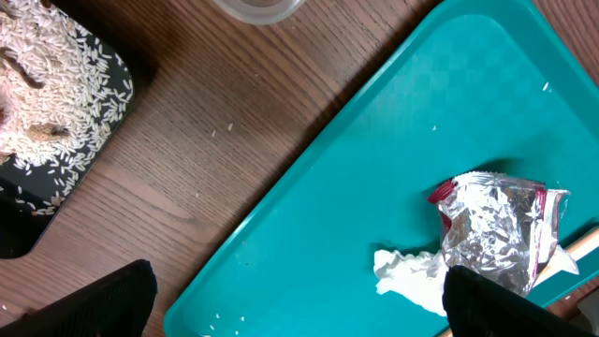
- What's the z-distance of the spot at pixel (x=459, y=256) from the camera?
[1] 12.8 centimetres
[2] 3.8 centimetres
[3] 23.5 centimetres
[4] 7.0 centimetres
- [3] 23.5 centimetres
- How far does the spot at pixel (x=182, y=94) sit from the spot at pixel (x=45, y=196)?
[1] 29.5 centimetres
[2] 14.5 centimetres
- [2] 14.5 centimetres
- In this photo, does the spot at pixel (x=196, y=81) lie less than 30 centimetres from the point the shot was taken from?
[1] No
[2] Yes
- [2] Yes
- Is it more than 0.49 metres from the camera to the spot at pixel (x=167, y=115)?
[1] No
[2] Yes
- [1] No
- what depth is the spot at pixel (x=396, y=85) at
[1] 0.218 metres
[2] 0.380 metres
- [1] 0.218 metres
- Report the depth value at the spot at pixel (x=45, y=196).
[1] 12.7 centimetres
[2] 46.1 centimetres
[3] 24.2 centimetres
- [3] 24.2 centimetres
